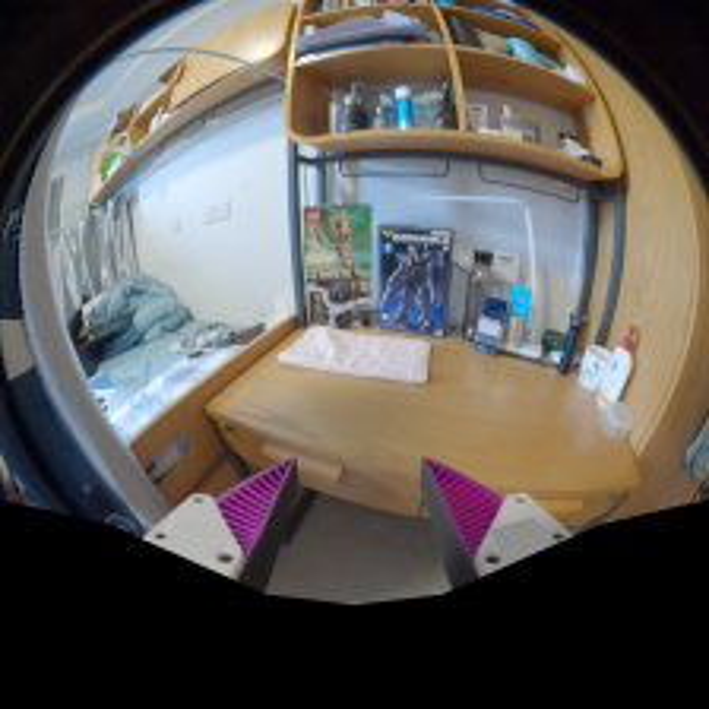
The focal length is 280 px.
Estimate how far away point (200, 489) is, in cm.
52.4
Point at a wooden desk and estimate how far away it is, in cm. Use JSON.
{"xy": [444, 419], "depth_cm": 48.1}
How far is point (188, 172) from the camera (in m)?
0.984
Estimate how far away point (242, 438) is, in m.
0.511
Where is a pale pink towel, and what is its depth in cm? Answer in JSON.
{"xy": [356, 356], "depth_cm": 66.3}
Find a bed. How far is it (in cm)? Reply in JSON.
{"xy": [144, 349], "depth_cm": 109.3}
